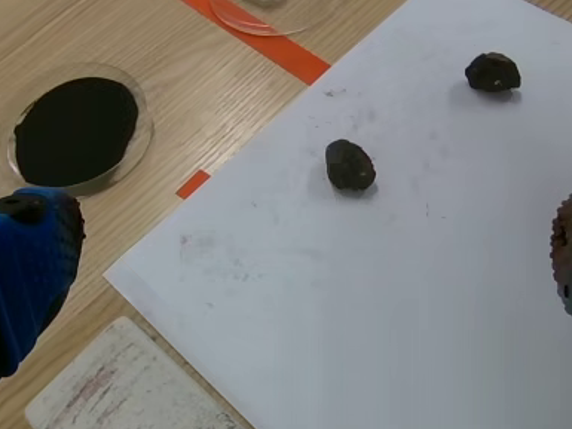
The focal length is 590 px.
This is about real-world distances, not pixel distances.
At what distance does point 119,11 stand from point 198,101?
0.099 metres

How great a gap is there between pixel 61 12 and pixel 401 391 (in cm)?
32.0

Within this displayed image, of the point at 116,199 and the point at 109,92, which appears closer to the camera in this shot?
the point at 116,199

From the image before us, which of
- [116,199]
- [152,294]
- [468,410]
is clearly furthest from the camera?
[116,199]

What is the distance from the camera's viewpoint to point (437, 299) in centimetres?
27.5

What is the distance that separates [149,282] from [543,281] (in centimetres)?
18.8

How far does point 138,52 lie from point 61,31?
0.059 meters

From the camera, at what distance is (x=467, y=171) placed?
30.8 centimetres

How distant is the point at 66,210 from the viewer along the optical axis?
0.349 feet

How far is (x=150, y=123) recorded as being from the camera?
33.5 centimetres

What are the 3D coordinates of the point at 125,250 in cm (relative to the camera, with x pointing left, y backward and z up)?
(8.2, -29.6, -1.8)

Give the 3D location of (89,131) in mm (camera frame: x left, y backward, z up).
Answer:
(112, -330, 48)

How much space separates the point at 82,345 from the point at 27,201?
0.191 m

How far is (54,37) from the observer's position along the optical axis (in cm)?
37.5

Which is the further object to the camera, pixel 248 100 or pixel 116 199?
pixel 248 100

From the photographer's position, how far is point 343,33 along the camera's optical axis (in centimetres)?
36.1

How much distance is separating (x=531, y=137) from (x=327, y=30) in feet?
0.447

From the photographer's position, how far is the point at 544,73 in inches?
13.28

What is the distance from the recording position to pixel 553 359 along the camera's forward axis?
0.847 feet

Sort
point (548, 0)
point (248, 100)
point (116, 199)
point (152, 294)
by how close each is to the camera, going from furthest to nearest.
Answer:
point (548, 0) > point (248, 100) > point (116, 199) > point (152, 294)

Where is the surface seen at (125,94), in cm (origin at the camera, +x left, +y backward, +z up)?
(9.5, -34.2, 7.1)

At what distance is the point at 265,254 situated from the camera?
29.0cm
